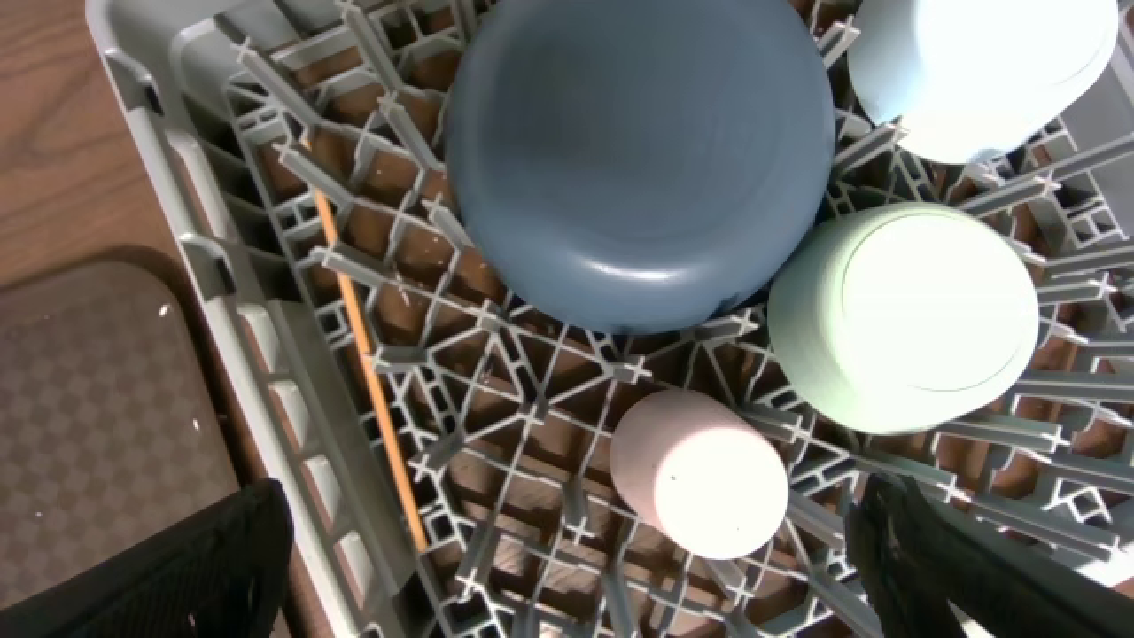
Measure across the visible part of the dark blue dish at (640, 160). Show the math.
Real size ≈ 17.9 cm
Edge pixels: (447, 167), (830, 167)
Size in the image = 830 − 447 = 383 px
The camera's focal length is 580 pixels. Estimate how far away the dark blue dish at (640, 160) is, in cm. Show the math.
Distance from the camera = focal length × real size ÷ size in the image = 580 × 17.9 ÷ 383 = 27.1 cm
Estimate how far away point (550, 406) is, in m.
0.336
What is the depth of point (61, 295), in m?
0.346
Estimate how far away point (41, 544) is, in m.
0.335
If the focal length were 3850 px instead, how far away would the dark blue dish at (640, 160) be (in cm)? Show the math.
Distance from the camera = focal length × real size ÷ size in the image = 3850 × 17.9 ÷ 383 = 179.9 cm
